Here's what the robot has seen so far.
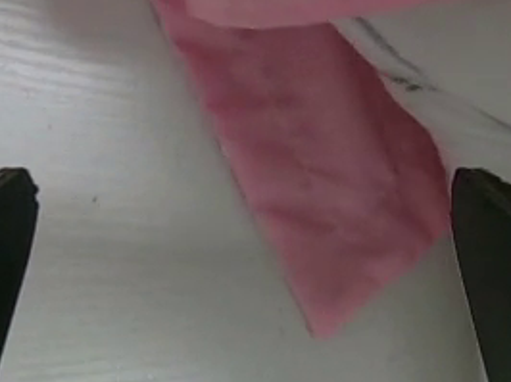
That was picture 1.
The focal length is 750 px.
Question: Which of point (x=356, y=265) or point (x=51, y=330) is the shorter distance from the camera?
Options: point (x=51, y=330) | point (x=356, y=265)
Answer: point (x=51, y=330)

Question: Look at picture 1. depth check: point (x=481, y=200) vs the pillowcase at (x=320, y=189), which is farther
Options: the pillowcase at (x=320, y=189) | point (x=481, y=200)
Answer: the pillowcase at (x=320, y=189)

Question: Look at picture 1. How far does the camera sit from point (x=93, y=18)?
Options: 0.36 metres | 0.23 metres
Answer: 0.23 metres

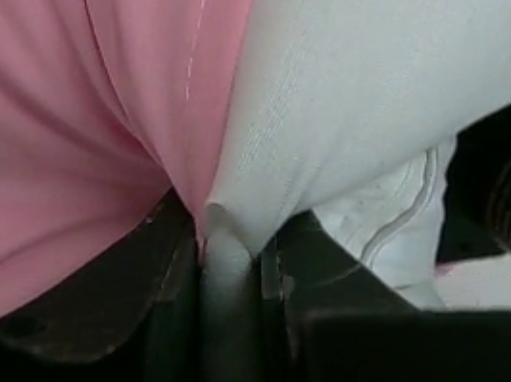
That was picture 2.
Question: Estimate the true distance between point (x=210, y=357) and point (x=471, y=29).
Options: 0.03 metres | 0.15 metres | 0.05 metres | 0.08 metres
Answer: 0.08 metres

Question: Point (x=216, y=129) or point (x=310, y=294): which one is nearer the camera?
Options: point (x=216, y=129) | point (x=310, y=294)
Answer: point (x=310, y=294)

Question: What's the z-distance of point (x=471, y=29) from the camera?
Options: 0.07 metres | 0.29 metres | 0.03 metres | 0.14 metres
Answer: 0.14 metres

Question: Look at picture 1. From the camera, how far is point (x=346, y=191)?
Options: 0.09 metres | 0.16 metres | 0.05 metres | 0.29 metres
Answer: 0.29 metres

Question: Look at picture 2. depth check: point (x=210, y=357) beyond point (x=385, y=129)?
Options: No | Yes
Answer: No

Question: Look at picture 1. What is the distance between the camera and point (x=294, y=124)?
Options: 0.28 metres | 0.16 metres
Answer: 0.28 metres

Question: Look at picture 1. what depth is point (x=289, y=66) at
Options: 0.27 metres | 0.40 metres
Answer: 0.27 metres

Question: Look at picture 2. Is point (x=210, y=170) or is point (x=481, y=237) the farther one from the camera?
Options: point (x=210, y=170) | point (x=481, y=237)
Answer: point (x=481, y=237)

